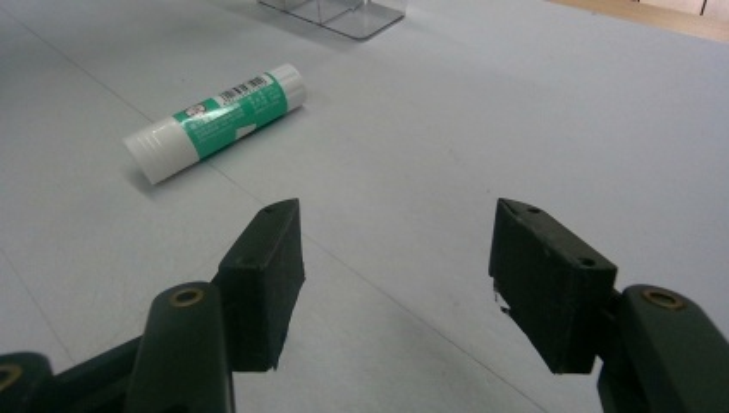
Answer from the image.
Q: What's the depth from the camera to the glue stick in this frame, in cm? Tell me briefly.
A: Close to 18.0 centimetres.
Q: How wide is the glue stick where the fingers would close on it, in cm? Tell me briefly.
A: I'd estimate 2.4 centimetres.
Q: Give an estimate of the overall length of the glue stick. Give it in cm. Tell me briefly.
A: About 9.4 centimetres.
